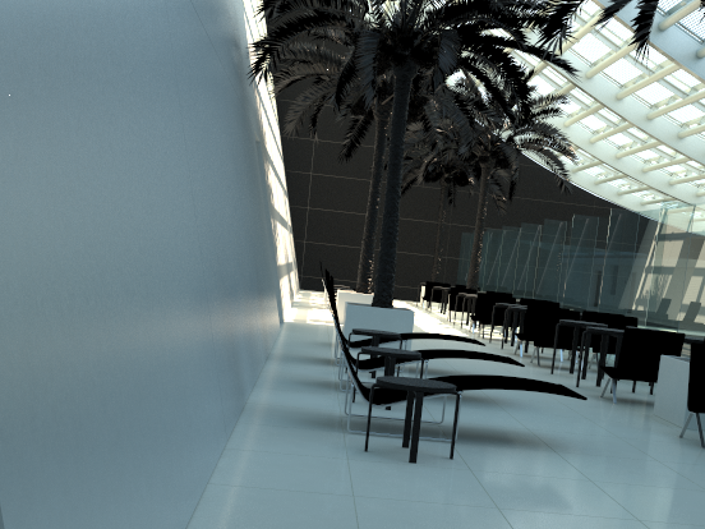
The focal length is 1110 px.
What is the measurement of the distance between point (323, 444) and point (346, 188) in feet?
111

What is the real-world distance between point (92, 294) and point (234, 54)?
1201cm

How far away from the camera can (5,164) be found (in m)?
2.91

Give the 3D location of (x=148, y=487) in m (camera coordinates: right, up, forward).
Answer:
(-0.78, -0.85, 4.24)

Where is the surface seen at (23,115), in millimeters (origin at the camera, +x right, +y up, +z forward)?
(-892, 396, 3180)

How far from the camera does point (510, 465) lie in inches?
298

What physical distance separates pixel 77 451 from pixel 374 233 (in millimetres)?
19564

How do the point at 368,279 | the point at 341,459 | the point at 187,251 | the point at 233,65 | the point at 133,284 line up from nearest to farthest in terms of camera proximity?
the point at 133,284, the point at 187,251, the point at 341,459, the point at 233,65, the point at 368,279

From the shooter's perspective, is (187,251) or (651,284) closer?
(187,251)

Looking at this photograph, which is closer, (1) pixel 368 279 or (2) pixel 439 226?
(1) pixel 368 279

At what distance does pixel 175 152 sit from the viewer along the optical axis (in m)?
6.76

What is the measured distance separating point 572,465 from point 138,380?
4.34 meters

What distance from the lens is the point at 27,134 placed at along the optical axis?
10.5 feet

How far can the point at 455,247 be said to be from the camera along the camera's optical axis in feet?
137

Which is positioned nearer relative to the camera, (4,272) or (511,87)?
(4,272)

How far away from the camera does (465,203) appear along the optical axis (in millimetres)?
41606

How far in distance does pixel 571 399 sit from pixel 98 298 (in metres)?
9.30

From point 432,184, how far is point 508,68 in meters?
25.1

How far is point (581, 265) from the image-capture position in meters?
22.1

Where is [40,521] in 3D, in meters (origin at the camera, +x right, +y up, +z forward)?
(-0.76, -0.62, 2.70)

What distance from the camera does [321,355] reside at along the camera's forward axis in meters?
14.7

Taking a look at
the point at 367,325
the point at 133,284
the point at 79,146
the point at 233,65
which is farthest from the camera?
the point at 367,325

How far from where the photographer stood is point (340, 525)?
17.6 feet
